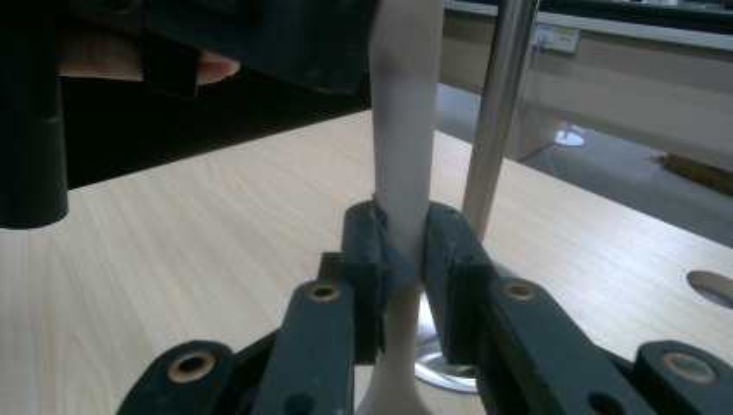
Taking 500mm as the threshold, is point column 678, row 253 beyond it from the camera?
no
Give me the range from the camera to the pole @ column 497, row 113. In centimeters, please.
roughly 21cm
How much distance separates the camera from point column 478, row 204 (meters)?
roughly 0.24m
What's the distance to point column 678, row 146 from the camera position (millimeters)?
roughly 1248mm
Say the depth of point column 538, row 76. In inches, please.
roughly 56in
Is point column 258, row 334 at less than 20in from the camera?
yes
